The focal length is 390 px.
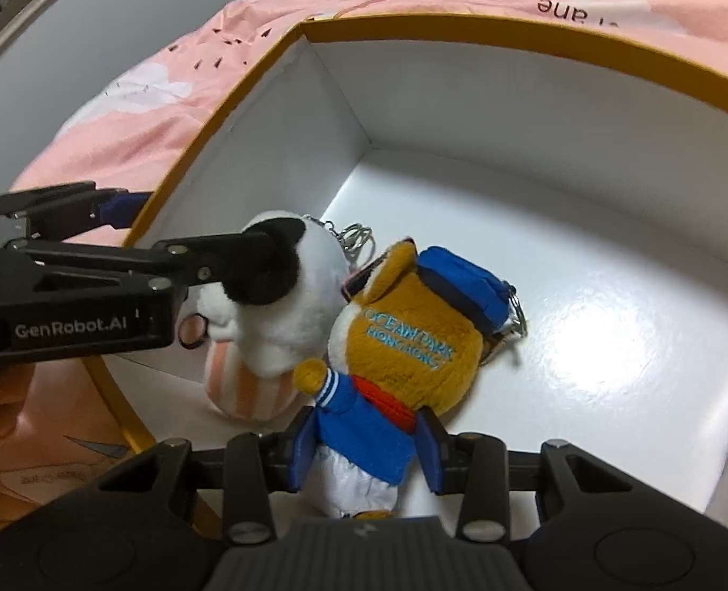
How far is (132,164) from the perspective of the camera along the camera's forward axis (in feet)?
0.89

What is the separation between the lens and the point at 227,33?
39.9 cm

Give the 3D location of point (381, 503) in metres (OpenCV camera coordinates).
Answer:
(0.006, 0.073, 0.127)

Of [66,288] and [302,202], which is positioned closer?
[66,288]

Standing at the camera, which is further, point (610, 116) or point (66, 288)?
point (610, 116)

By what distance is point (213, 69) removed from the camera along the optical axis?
0.38 meters

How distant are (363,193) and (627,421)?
0.20m

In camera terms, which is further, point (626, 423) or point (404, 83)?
point (404, 83)

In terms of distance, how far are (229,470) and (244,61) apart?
43.0 cm

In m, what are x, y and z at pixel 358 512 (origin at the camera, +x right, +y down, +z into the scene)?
(-0.002, 0.076, 0.125)

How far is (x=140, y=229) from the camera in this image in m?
0.17

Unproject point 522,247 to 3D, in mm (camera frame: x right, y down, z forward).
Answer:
(84, -26, 200)

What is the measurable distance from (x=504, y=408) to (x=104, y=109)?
418 mm

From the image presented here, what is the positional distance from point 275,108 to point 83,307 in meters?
0.16

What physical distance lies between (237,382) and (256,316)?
0.03 m

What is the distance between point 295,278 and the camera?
167mm

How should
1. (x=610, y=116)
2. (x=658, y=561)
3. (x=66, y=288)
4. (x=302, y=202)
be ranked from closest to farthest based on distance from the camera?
(x=658, y=561)
(x=66, y=288)
(x=610, y=116)
(x=302, y=202)

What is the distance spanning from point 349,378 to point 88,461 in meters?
0.19

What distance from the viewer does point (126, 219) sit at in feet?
0.56

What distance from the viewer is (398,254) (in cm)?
14.2

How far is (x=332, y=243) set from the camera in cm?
18.6

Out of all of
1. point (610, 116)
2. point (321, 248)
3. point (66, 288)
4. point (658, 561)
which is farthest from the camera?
point (321, 248)

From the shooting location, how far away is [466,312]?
0.452 feet
